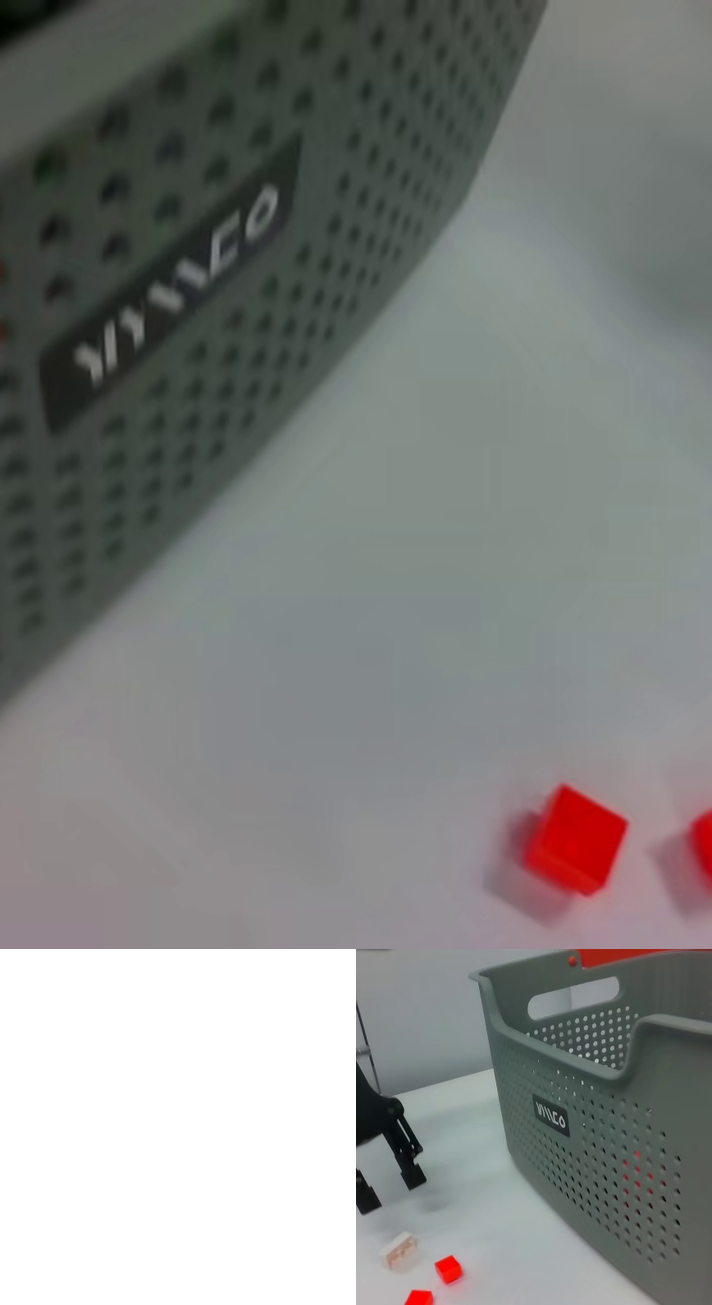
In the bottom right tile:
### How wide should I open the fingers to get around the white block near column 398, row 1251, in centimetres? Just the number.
2.0

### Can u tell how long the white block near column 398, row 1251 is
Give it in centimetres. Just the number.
3.7

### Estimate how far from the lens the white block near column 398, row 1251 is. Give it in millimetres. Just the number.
425

